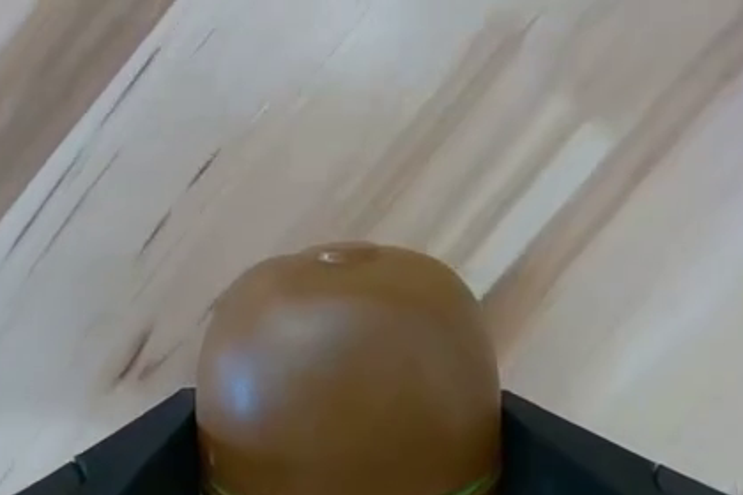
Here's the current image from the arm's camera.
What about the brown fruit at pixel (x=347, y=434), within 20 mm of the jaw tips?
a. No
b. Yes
a. No
